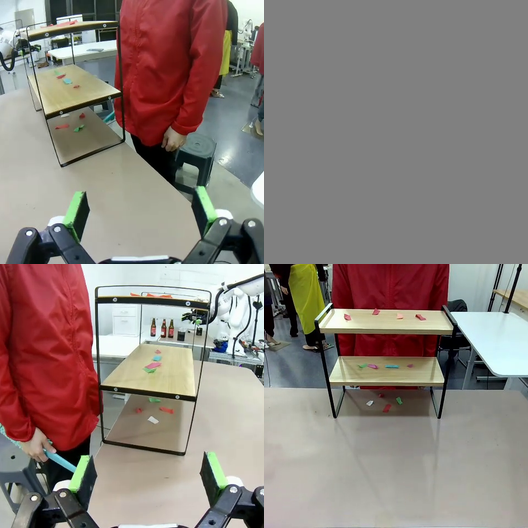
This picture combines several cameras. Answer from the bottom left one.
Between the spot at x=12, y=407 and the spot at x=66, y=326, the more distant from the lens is the spot at x=66, y=326.
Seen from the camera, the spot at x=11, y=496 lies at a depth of 43.5 inches.
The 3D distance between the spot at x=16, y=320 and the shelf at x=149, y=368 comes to 15.1 inches.
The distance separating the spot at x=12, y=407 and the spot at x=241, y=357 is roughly 82.0 inches.
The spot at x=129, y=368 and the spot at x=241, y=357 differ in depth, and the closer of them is the spot at x=129, y=368.
